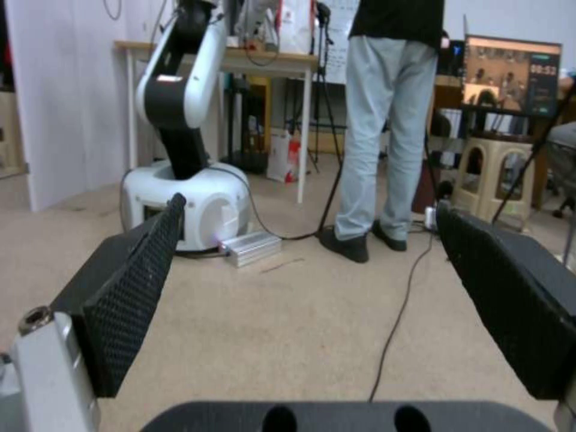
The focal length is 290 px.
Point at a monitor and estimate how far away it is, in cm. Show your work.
Location: (510, 75)
Edges: (464, 71), (557, 81)
Size in pixels = sqrt((557 - 464)^2 + (81 - 71)^2) = 94 px
Actual size ≈ 51.3 cm
Depth = focal length * actual size / size in pixels = 290 * 51.3 / 94 = 158.3 cm
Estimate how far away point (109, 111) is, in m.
1.820
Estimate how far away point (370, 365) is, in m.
0.742
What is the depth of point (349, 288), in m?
1.051
